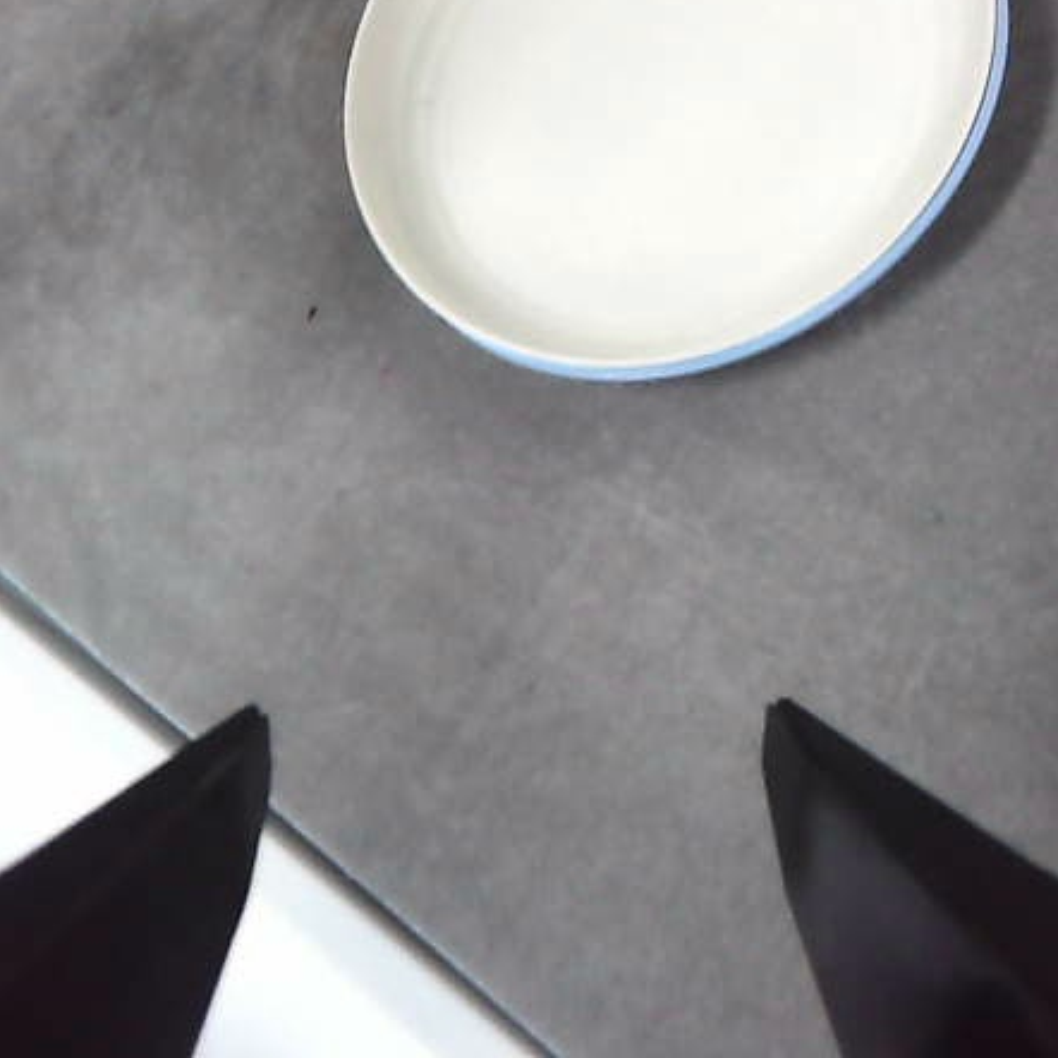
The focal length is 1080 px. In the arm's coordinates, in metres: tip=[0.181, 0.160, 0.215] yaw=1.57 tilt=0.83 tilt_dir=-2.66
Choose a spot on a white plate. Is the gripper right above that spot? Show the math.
White plate: pixel (649, 135)
Going straight down, the gripper lands at: (843, 817)
Error right in the picture ≈ -0.037 m
Error up in the picture ≈ 0.214 m
Picture right, in the arm's axes = (cos(yaw), sin(yaw)) = (cos(1.57), sin(1.57)) = (0.001, 1.000)
Picture up, in the arm's axes = (-sin(yaw), cos(yaw)) = (-1.000, 0.001)
Move = error right * picture right + error up * picture up = -0.037 * (0.001, 1.000) + 0.214 * (-1.000, 0.001) = (-0.214, -0.037) m
Target = tip + move = (0.181, 0.160) + (-0.214, -0.037) = (-0.033, 0.123) m
Distance to move = sqrt((-0.214)^2 + (-0.037)^2) = 0.217 m
Lined up (within 0.02 m)? 0.217 >= 0.02, so no
